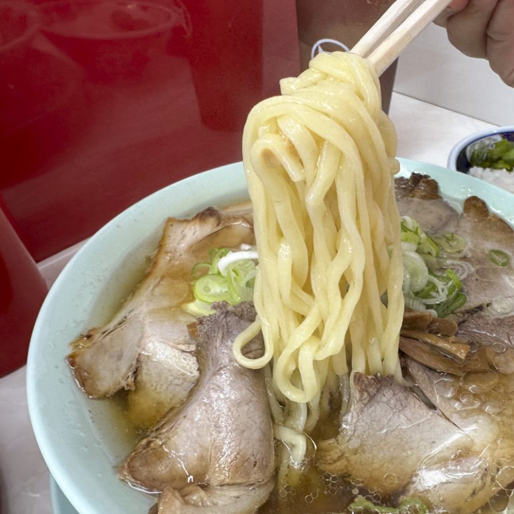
Can you measure the spot at (17, 174) to the yellow noodle @ (324, 233)? Report lengths in centimeters.
17.0

Measure how much further back the spot at (22, 110) is relative to the spot at (204, 407). Report lengths in centimeters.
6.9

i need the depth for the yellow noodle
Report lengths in centimeters.
21.0

